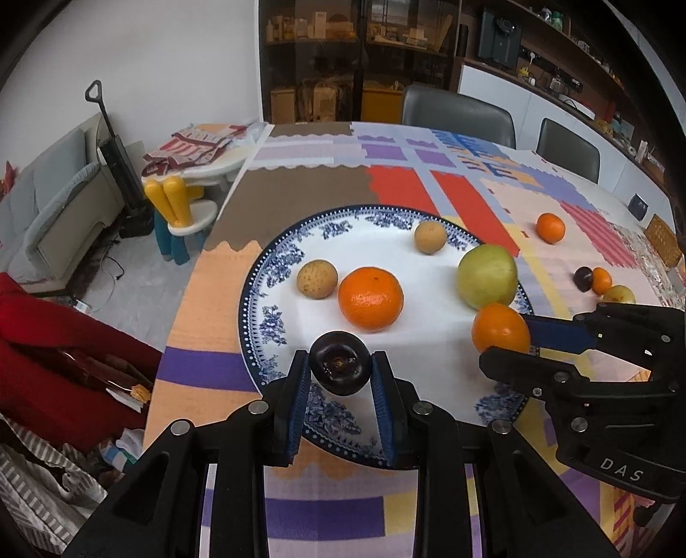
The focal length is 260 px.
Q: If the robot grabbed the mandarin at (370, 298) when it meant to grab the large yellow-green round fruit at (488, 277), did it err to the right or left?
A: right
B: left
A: B
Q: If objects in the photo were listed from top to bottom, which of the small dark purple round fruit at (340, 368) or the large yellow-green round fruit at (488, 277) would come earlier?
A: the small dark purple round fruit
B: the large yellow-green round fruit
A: B
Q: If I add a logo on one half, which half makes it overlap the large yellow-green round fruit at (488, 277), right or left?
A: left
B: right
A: B
